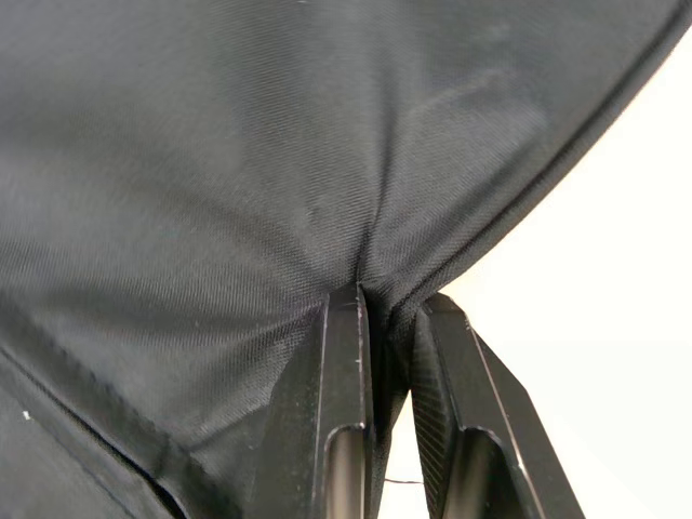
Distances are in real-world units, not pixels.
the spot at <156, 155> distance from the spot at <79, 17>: 42 mm.
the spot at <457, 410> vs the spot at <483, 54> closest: The spot at <457, 410>.
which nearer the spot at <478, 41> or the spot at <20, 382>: The spot at <478, 41>.
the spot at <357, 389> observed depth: 63 mm.
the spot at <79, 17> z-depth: 108 mm.
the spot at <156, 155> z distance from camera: 105 mm.
